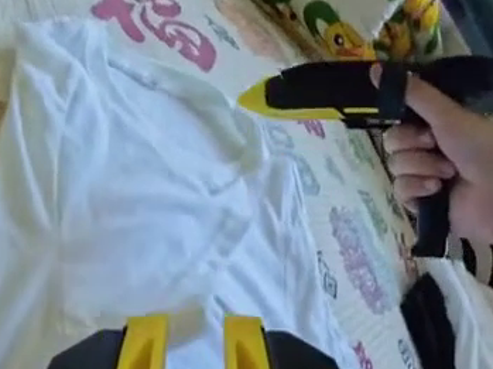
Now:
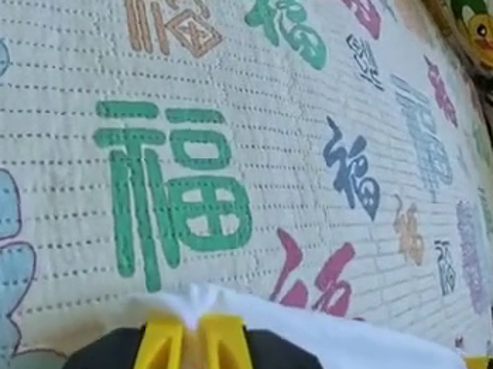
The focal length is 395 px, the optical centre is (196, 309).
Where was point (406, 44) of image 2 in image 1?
[250, 70]
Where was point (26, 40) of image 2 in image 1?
out of view
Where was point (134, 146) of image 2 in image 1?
out of view
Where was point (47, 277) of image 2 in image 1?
out of view
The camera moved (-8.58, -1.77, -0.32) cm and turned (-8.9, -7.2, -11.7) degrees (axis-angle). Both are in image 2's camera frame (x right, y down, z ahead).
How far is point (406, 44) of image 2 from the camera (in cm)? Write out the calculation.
In image 1: (250, 70)
Lens distortion: too large to triangulate
Depth ≈ 45.7 cm
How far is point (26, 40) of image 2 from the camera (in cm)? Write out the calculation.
In image 1: out of view, so can't triangulate
Depth ≈ 16.2 cm
